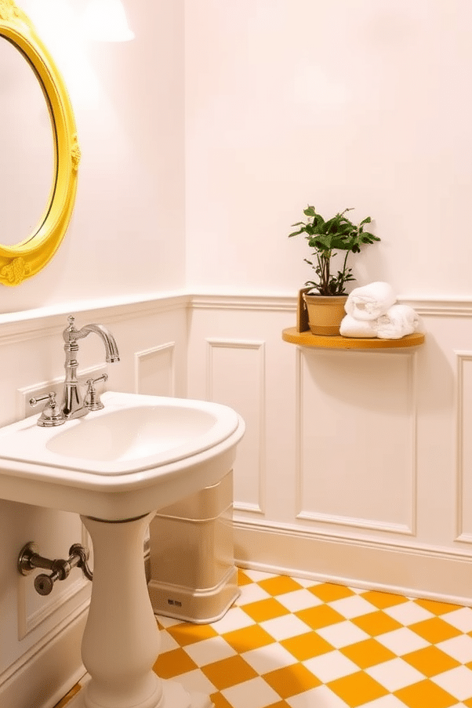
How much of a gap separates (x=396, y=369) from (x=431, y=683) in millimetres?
949

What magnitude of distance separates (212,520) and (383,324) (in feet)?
2.64

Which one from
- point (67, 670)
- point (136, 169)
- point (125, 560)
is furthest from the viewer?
point (136, 169)

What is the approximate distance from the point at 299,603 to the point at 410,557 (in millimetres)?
406

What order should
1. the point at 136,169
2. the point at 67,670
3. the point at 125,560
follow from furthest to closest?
the point at 136,169, the point at 67,670, the point at 125,560

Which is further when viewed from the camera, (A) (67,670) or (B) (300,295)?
(B) (300,295)

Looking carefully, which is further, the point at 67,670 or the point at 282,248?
the point at 282,248

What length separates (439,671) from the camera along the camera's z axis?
197cm

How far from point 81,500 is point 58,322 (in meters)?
0.61

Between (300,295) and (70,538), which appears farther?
(300,295)

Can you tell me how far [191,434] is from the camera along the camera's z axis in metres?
1.77

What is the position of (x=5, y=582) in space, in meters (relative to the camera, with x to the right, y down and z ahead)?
(-0.54, 0.53, 1.64)

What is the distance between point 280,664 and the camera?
198cm

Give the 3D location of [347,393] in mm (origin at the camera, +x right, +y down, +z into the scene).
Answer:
(382, 137, 2435)

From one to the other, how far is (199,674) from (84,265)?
1176 mm

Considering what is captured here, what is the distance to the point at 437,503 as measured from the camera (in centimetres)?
236

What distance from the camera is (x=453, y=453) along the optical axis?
7.62 ft

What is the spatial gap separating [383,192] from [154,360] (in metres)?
0.95

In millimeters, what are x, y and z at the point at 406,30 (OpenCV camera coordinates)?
(550, -1044, 2292)

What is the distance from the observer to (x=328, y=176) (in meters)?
2.43

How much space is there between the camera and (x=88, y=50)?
6.48 feet

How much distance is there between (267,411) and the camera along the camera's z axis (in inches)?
101

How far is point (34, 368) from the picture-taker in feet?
5.68
